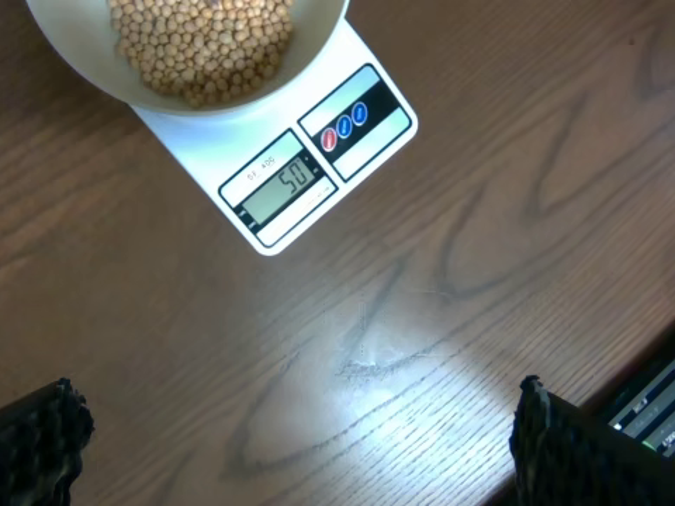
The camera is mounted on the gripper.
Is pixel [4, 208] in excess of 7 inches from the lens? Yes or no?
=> yes
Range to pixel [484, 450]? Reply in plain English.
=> It's 14.7 inches away.
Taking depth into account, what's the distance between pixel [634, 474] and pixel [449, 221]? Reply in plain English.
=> Looks like 11.8 inches.
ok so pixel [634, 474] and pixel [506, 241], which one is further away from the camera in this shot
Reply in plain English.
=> pixel [506, 241]
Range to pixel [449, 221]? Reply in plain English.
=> About 14.1 inches.
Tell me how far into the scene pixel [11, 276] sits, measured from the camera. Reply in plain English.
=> The depth is 11.9 inches.
